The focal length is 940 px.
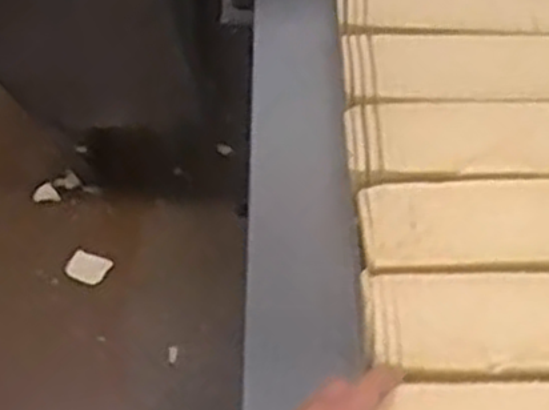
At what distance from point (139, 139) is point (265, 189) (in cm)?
118.3

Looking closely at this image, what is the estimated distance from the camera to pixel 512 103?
76.2 centimetres

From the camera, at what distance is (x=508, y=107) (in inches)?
29.93

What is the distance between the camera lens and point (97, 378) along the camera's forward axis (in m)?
1.738

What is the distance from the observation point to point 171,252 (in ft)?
5.880

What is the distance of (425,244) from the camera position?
2.215 ft

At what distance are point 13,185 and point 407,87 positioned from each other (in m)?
1.288

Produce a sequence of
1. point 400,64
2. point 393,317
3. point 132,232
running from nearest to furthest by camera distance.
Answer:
1. point 393,317
2. point 400,64
3. point 132,232

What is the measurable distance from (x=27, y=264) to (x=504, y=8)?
4.128ft

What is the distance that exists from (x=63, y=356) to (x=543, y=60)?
121.3 cm

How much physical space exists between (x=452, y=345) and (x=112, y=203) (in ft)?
4.313

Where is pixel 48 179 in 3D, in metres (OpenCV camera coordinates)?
(-0.456, -0.053, 1.908)

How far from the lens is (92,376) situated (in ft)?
5.715

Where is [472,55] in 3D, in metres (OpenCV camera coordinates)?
(0.169, -0.128, 0.798)

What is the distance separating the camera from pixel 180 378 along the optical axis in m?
1.712

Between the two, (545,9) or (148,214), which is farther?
(148,214)

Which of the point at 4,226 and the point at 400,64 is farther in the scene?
the point at 4,226

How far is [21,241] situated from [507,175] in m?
1.337

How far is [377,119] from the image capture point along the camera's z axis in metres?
0.757

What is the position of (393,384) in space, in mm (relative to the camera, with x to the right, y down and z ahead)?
(75, 113, 608)

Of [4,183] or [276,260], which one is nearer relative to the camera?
[276,260]

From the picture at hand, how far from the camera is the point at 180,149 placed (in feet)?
6.195

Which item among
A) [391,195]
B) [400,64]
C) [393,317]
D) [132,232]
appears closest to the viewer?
[393,317]
